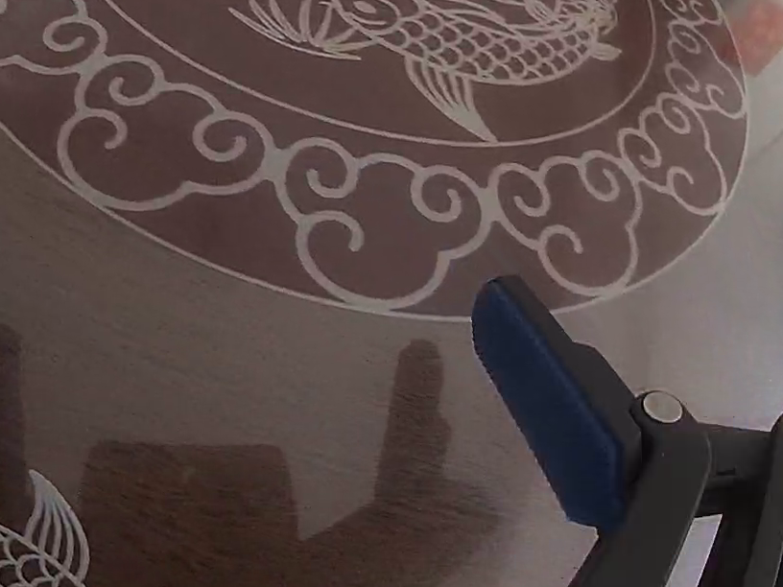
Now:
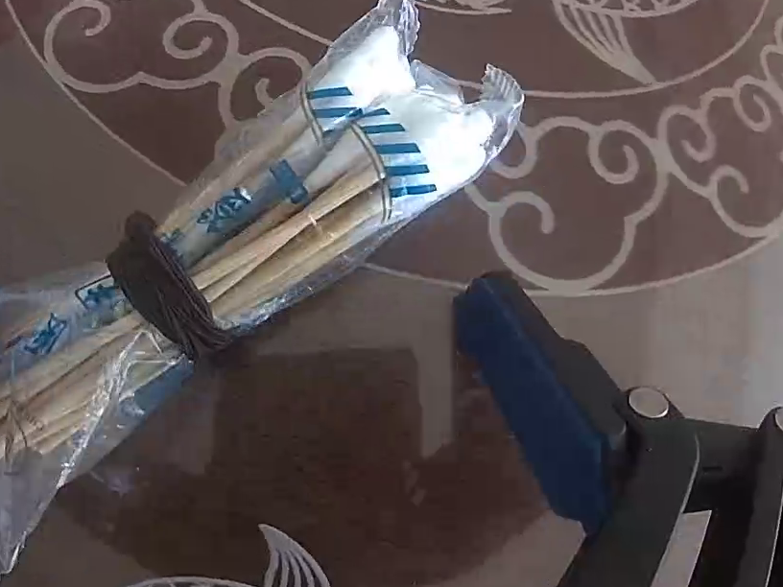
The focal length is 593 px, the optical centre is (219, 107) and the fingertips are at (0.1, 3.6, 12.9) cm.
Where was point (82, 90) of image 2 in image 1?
out of view
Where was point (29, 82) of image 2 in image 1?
out of view
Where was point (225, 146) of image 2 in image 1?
[70, 126]
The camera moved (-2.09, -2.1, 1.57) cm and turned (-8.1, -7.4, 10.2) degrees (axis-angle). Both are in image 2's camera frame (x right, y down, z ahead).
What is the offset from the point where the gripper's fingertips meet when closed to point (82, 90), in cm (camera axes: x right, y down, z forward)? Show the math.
Same point in image 1: out of view, so can't triangulate
Estimated depth ≈ 15.5 cm
Right of the camera = (x - centre x) · depth / focal length = (82 - 219) · 15.5 / 593 = -3.6 cm
Down from the camera = (y - centre y) · depth / focal length = (90 - 107) · 15.5 / 593 = -0.4 cm
From the fingertips = (right, down, depth) - fingertips = (-3.6, -0.4, 15.5) - (0.1, 3.6, 12.9) = (-3.7, -4.0, 2.6) cm
Between the fingers? no
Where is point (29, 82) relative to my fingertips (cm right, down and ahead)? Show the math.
Same point in image 1: out of view, so can't triangulate
Estimated depth ≈ 16.0 cm
Right of the camera ≈ -5.3 cm
Down from the camera ≈ -0.7 cm
From the fingertips = (right, down, depth) - fingertips = (-5.3, -0.7, 16.0) - (0.1, 3.6, 12.9) = (-5.4, -4.3, 3.1) cm
Between the fingers? no
